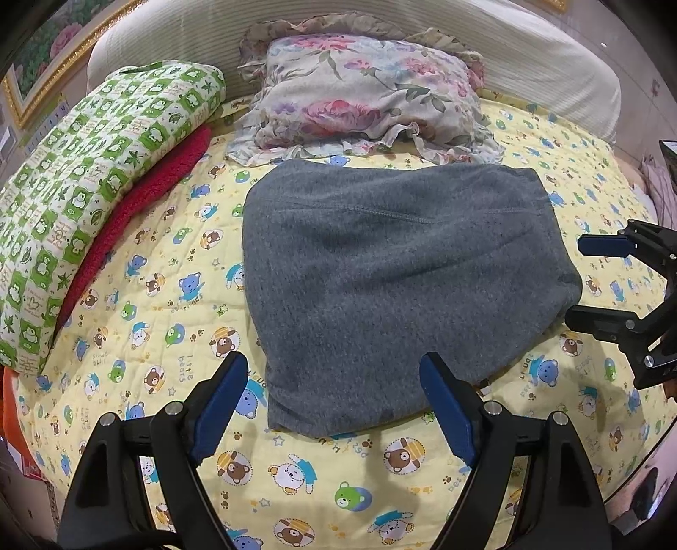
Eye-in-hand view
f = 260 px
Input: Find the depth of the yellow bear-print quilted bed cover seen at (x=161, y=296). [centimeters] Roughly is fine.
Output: 25
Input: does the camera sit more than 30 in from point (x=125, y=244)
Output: No.
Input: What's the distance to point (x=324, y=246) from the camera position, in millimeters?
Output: 200
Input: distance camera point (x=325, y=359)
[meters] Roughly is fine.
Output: 0.17
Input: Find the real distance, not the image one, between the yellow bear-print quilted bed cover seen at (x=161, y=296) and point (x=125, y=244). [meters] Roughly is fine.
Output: 0.14
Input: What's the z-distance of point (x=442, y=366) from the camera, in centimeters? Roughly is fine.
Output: 10
